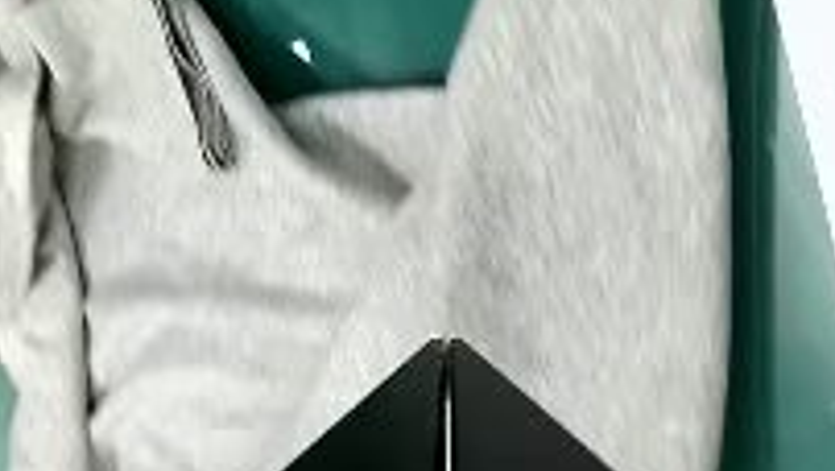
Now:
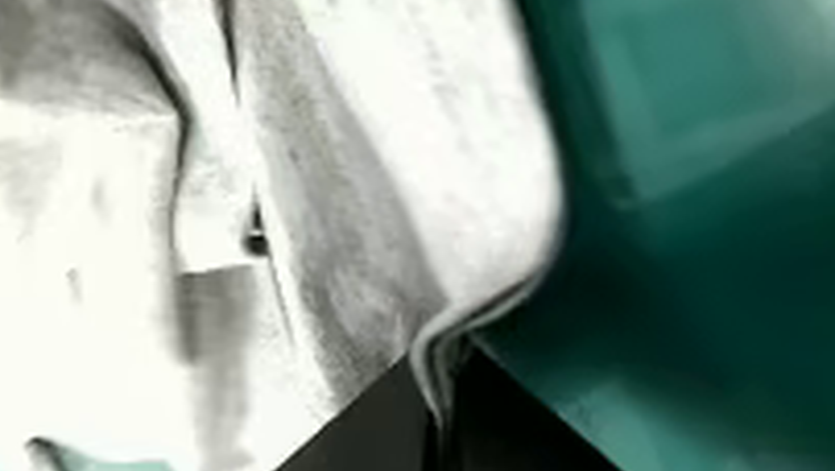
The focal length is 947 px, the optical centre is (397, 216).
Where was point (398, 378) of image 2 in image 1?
on the gripper
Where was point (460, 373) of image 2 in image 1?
on the gripper
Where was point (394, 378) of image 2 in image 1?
on the gripper
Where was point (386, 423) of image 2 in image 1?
on the gripper
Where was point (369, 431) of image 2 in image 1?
on the gripper
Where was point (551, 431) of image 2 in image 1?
on the gripper
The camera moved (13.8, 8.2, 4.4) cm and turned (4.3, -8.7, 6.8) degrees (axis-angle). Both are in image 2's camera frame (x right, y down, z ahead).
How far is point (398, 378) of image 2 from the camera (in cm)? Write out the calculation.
Match in image 1: it moves with the camera, so can't triangulate
Depth by eye ≈ 14.5 cm
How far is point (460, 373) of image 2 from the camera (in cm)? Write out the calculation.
Match in image 1: it moves with the camera, so can't triangulate
Depth by eye ≈ 14.6 cm
